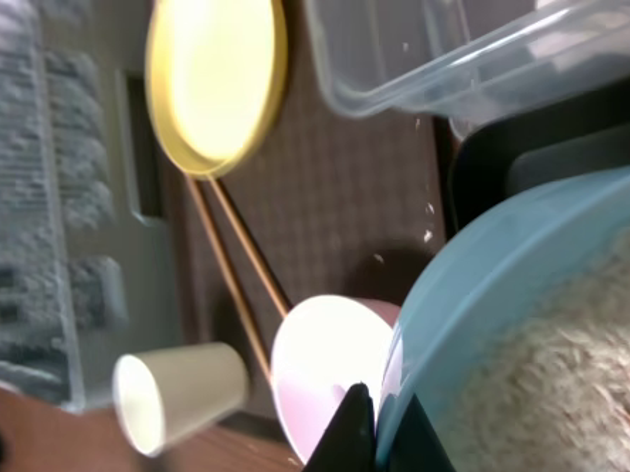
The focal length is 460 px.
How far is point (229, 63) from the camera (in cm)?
37.5
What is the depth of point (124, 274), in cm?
42.8
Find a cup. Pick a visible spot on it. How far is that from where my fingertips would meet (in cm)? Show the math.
Where the fingertips would meet: pixel (373, 422), depth ≈ 9.5 cm
Cup: pixel (182, 384), depth ≈ 34.5 cm
Forward = object depth - fingertip depth = 34.5 - 9.5 = 25.0 cm
Right of the fingertips ≈ -14.5 cm
Down from the fingertips ≈ 6.4 cm
Total distance = √(forward² + right² + down²) = √(25.0² + (-14.5)² + 6.4²) = 29.6 cm
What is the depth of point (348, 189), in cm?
30.8
